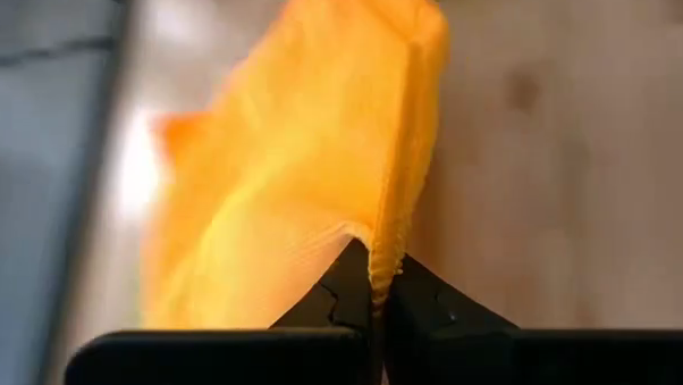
Does pixel column 84, row 273 sit beyond the 1 metre mark from the camera?
A. Yes B. No
-> B. No
How far off is pixel column 546, row 194 from whoever took this picture?
A. 0.168 metres B. 0.066 metres C. 0.105 metres D. 0.269 metres
-> D. 0.269 metres
Depth reading at pixel column 551, row 35?
A. 0.149 metres B. 0.293 metres C. 0.578 metres D. 1.139 metres
-> B. 0.293 metres
depth of pixel column 444, row 158
A. 0.647 metres B. 0.304 metres
-> B. 0.304 metres
